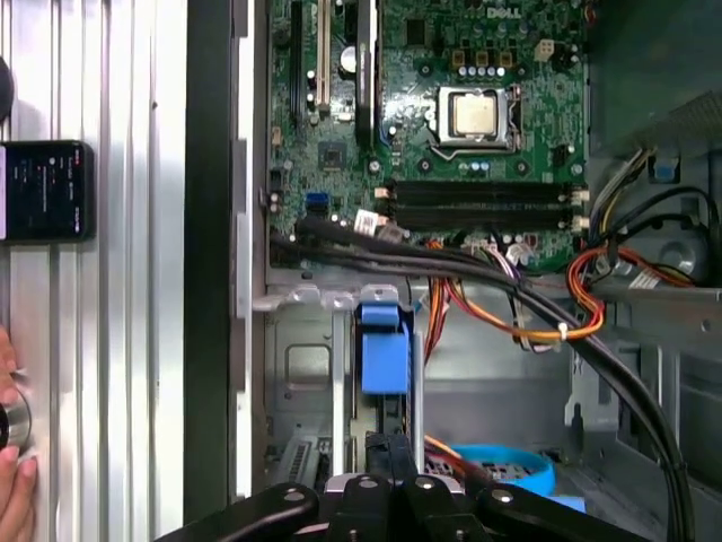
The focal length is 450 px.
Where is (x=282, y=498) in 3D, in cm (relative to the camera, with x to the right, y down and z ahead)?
(-1.8, 5.1, 10.2)

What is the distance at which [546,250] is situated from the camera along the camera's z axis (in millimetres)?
344

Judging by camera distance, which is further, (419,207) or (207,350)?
(419,207)

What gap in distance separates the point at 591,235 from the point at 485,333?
11.0 centimetres

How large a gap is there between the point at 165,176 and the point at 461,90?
245 mm

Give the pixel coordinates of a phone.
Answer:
(45, 190)

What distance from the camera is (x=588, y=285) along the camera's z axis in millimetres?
326

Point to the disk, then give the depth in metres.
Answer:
[382,344], 0.201 metres

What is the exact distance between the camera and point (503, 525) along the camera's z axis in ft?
0.34

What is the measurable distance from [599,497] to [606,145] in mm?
250

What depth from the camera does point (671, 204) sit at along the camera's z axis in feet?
1.16

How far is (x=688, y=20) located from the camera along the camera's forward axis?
0.814 ft

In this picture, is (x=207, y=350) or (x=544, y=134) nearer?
(x=207, y=350)

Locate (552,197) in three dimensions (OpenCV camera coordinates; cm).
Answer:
(14.5, -6.0, 33.7)

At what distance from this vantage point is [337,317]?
0.20m

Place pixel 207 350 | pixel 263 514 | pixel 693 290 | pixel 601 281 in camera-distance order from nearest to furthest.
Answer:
pixel 263 514, pixel 207 350, pixel 693 290, pixel 601 281

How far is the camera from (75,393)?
356 millimetres

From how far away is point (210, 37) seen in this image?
18.4 cm

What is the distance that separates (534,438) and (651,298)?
0.15 meters
